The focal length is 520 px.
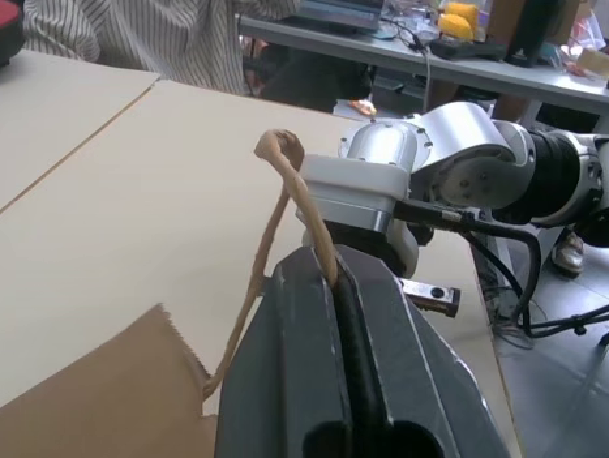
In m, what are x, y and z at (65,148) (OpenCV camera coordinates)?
(-0.245, -0.083, 0.511)

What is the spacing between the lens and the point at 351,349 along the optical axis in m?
0.068

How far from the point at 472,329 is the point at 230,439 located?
0.357m

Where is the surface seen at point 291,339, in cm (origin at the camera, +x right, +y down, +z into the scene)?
(-0.2, 1.4, 6.6)

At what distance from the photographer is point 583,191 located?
0.351 meters

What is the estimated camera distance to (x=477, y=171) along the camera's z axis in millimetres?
324

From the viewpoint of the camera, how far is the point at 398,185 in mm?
252

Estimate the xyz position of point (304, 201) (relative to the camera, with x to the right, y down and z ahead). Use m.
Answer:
(0.000, -0.005, 0.089)

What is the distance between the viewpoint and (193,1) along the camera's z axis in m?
1.076

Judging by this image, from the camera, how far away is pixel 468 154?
12.29 inches

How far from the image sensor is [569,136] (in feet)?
1.173

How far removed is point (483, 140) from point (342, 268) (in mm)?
256

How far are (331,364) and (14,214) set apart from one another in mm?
419

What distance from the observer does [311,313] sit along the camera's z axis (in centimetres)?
7.1

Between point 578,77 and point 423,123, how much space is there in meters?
1.113

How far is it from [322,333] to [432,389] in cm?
1.5

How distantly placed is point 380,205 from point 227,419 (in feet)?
0.634

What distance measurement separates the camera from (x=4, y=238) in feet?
1.241
